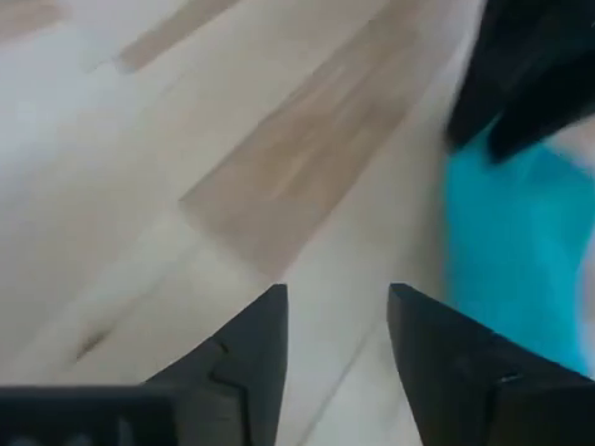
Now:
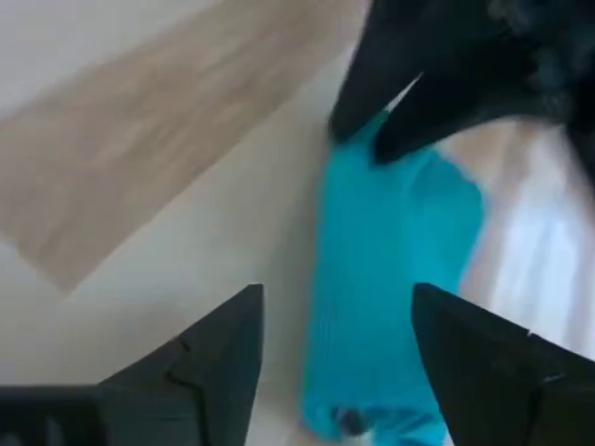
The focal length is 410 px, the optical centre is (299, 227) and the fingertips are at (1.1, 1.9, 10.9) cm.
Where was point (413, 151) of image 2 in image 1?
[523, 149]
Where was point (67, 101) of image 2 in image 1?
[251, 148]
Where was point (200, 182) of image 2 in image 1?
[345, 200]
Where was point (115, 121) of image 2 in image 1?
[282, 159]
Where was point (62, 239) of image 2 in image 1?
[261, 250]
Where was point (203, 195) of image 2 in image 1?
[348, 210]
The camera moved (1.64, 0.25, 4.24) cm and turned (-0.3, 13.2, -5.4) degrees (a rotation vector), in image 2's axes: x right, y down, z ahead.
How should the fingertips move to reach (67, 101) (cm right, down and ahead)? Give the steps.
Match in image 1: (251, 148)
Lens distortion: small
Corrected for the turn = (251, 148) rotated by (0.3, -13.2, 5.4) degrees = (159, 132)
Shift in x = 159 - 67 = 92 px
Pixels from centre = 159 - 299 = -140 px
Depth = (focal length * move right - pixels from centre * move ahead) / shift = (410 * 1.64 - (-140) * 4.24) / 92 = (672.4 - (-593.6)) / 92 = 1266 / 92 = 13.8 cm
Right of the camera = (x - centre x) * depth / focal length = (67 - 299) * 13.8 / 410 = -7.8 cm
Down from the camera = (y - centre y) * depth / focal length = (101 - 227) * 13.8 / 410 = -4.2 cm
Offset = (right, down, depth) - fingertips = (-7.8, -4.2, 13.8) - (1.1, 1.9, 10.9) = (-8.9, -6.1, 2.9) cm
Is that point where the fingertips would close? no
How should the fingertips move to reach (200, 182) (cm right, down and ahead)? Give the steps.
Match in image 1: (345, 200)
Lens distortion: small
Corrected for the turn = (345, 200) rotated by (0.3, -13.2, 5.4) degrees = (253, 198)
Shift in x = 253 - 200 = 53 px
Pixels from centre = 253 - 299 = -46 px
Depth = (focal length * move right - pixels from centre * move ahead) / shift = (410 * 1.64 - (-46) * 4.24) / 53 = (672.4 - (-195.04)) / 53 = 867.44 / 53 = 16.4 cm
Right of the camera = (x - centre x) * depth / focal length = (200 - 299) * 16.4 / 410 = -4.0 cm
Down from the camera = (y - centre y) * depth / focal length = (182 - 227) * 16.4 / 410 = -1.8 cm
Offset = (right, down, depth) - fingertips = (-4.0, -1.8, 16.4) - (1.1, 1.9, 10.9) = (-5.1, -3.7, 5.5) cm
Is that point where the fingertips would close? no
